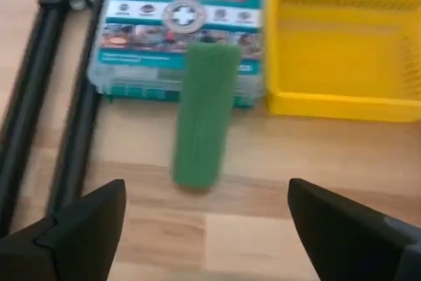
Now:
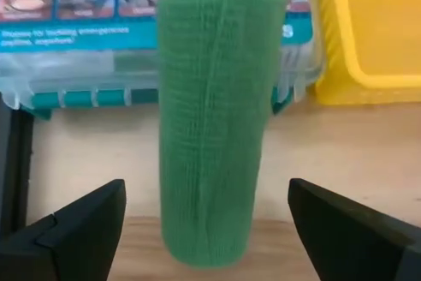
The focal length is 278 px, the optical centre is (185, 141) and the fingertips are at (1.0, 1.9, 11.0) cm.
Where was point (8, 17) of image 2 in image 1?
[107, 46]
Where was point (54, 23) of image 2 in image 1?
[130, 51]
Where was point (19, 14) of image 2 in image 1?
[113, 45]
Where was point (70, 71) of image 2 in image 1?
[134, 76]
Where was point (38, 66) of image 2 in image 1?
[118, 72]
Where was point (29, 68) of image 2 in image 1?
[114, 72]
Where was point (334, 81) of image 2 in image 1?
[270, 95]
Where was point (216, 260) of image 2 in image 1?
[199, 185]
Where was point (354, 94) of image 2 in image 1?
[282, 105]
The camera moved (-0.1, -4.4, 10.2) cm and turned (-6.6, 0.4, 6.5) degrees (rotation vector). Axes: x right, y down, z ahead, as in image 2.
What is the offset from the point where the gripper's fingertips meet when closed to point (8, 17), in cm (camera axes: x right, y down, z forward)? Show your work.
In image 1: (107, 46)
Lens distortion: small
Corrected for the turn = (107, 46) rotated by (6.6, -0.4, -6.5) degrees = (89, 19)
Disparity in x = 89 - 8 = 81 px
Pixels from centre = 89 - 185 = -96 px
Depth = (focal length * move right - pixels from centre * move ahead) / disparity = (278 * (-0.1) - (-96) * 10.2) / 81 = (-27.8 - (-979.2)) / 81 = 951.4 / 81 = 11.7 cm
Right of the camera: about -7.6 cm
Down from the camera: about -5.3 cm
From the fingertips = (right, down, depth) - fingertips = (-7.6, -5.3, 11.7) - (1.0, 1.9, 11.0) = (-8.6, -7.2, 0.7) cm
Between the fingers? no
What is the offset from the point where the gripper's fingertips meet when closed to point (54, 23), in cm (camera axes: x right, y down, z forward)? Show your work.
In image 1: (130, 51)
Lens distortion: small
Corrected for the turn = (130, 51) rotated by (6.6, -0.4, -6.5) degrees = (113, 21)
Disparity in x = 113 - 54 = 59 px
Pixels from centre = 113 - 185 = -72 px
Depth = (focal length * move right - pixels from centre * move ahead) / disparity = (278 * (-0.1) - (-72) * 10.2) / 59 = (-27.8 - (-734.4)) / 59 = 706.6 / 59 = 12.0 cm
Right of the camera = (x - centre x) * depth / focal length = (54 - 185) * 12.0 / 278 = -5.7 cm
Down from the camera = (y - centre y) * depth / focal length = (23 - 141) * 12.0 / 278 = -5.1 cm
From the fingertips = (right, down, depth) - fingertips = (-5.7, -5.1, 12.0) - (1.0, 1.9, 11.0) = (-6.7, -7.0, 1.0) cm
Between the fingers? no
